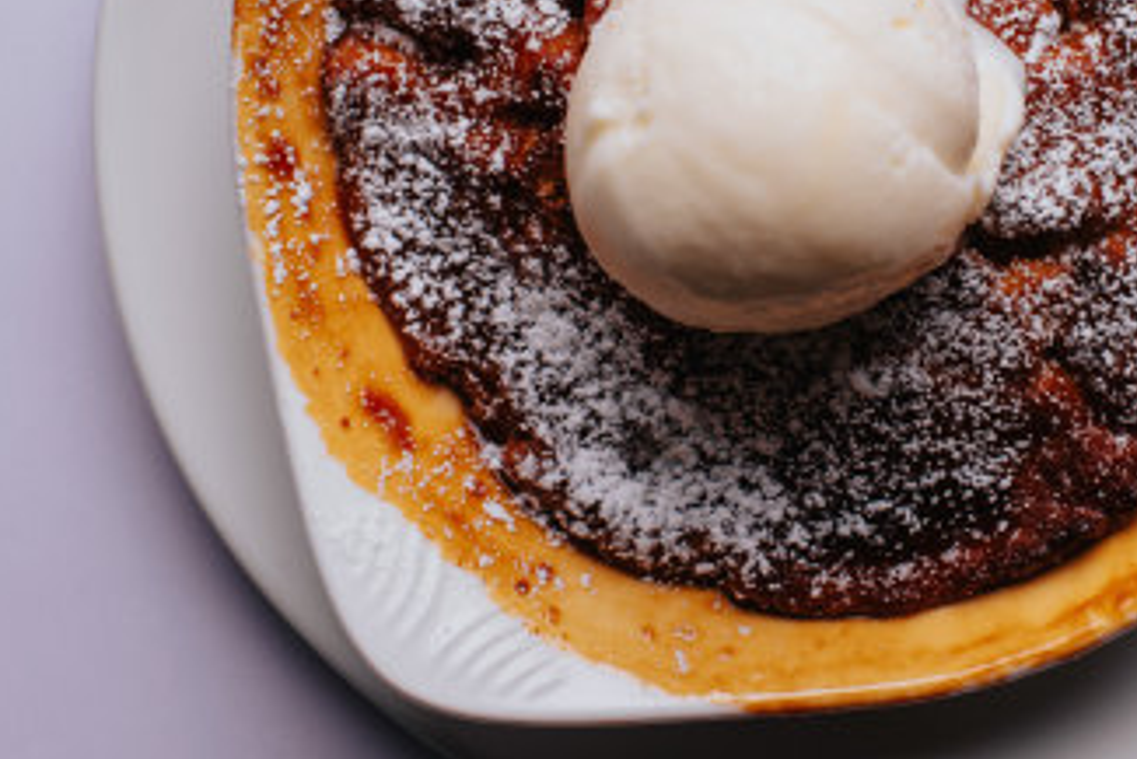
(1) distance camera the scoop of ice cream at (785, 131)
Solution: 24.0 cm
